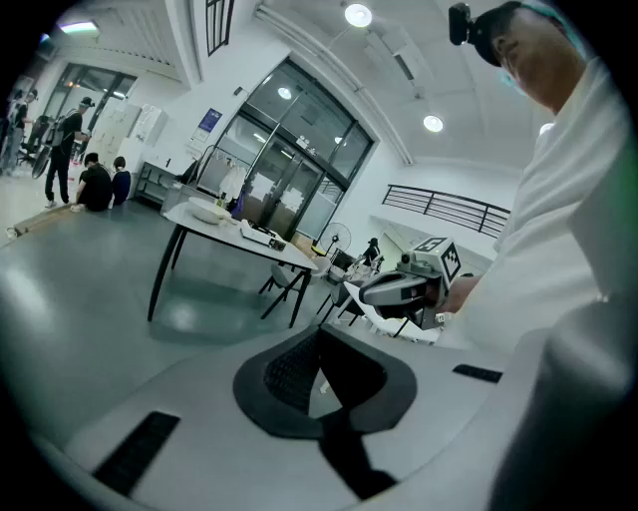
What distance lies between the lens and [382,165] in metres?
4.26

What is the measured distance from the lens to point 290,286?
4.514 feet

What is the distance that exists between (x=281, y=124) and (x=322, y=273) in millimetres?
3616

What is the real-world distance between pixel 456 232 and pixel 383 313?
4.16m

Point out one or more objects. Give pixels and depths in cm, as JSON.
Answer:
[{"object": "stove", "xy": [261, 236], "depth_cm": 102.4}, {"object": "pan", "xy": [205, 209], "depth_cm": 75.7}]

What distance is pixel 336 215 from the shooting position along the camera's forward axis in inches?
171.43

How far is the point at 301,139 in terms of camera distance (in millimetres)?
3112

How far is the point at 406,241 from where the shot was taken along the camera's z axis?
206.06 inches

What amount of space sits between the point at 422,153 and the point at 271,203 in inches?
192.46

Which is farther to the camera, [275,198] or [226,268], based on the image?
[275,198]

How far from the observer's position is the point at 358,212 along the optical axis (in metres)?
4.53

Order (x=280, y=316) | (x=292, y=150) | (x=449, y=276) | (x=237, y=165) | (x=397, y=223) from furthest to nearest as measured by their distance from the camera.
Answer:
(x=397, y=223) > (x=292, y=150) > (x=237, y=165) > (x=280, y=316) > (x=449, y=276)

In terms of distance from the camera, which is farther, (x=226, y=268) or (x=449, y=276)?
(x=226, y=268)

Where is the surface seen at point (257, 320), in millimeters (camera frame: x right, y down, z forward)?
(-580, 656, 1316)

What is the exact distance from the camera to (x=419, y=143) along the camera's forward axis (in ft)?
11.29

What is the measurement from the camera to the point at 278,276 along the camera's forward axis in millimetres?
1430

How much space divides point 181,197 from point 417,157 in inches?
253.78

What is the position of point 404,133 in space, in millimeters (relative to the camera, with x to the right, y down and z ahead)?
(2563, -3563, 3435)
